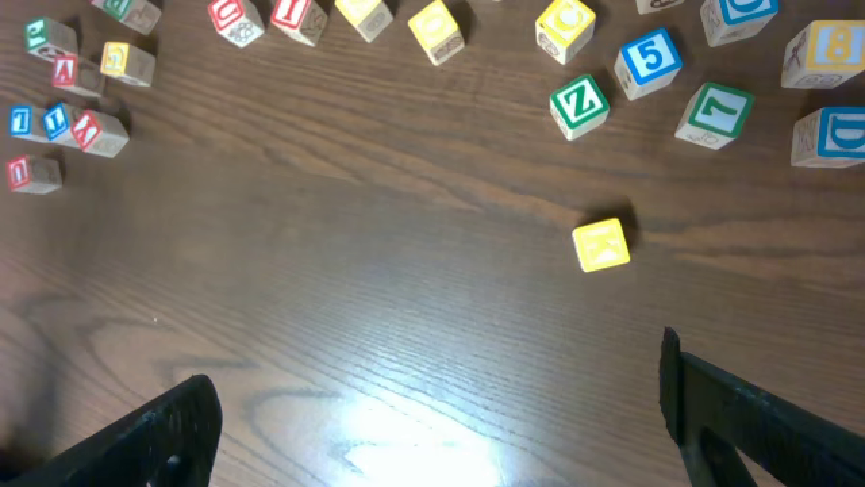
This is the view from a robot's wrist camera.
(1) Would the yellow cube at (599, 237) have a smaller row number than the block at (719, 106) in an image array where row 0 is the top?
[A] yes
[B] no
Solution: B
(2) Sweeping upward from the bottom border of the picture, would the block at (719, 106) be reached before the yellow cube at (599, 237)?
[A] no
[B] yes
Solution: A
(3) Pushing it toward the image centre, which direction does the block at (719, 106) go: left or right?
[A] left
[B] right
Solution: A
